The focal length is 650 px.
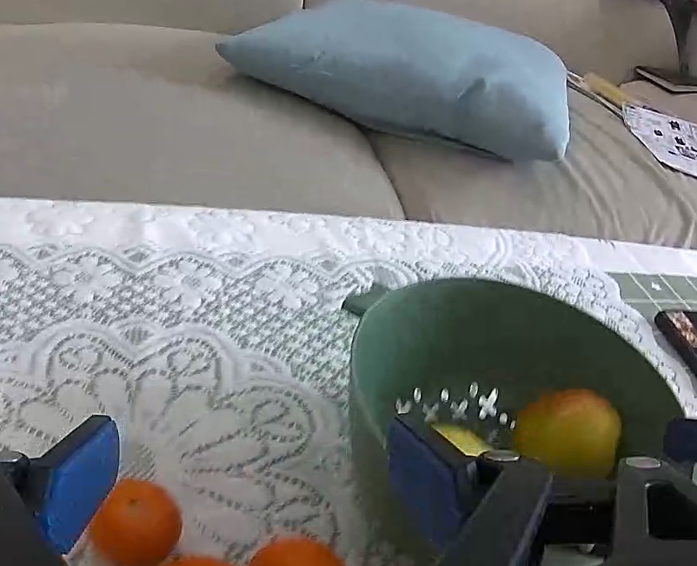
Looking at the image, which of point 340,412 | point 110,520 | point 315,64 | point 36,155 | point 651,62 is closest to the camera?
point 110,520

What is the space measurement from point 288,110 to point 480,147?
24.0 centimetres

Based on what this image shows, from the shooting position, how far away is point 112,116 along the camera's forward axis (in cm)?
66.6

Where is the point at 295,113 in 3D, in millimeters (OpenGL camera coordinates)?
(-62, 206, -770)

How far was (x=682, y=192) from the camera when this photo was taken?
0.880 metres

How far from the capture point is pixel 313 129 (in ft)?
2.469

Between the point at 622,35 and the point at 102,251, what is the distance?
137.8 centimetres

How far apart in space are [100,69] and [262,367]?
55.1 centimetres

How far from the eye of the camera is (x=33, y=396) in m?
0.341

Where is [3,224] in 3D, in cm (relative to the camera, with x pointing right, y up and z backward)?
(-27.8, 4.7, -47.2)

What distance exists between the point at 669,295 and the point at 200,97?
0.580 m

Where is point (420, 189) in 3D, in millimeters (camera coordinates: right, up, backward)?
(83, 107, -737)

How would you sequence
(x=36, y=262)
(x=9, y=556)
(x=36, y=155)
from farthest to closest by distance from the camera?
(x=36, y=155), (x=36, y=262), (x=9, y=556)

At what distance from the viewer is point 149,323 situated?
416 mm

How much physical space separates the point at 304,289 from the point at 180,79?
42.7 centimetres

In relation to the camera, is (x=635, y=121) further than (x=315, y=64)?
Yes

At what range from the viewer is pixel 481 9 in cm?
127.0

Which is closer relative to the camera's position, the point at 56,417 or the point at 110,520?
the point at 110,520

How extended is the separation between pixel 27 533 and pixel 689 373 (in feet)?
1.837

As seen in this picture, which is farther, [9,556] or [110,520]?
[110,520]

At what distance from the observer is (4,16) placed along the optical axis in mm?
1005

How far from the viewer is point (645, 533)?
0.075 meters

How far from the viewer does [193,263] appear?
486 millimetres
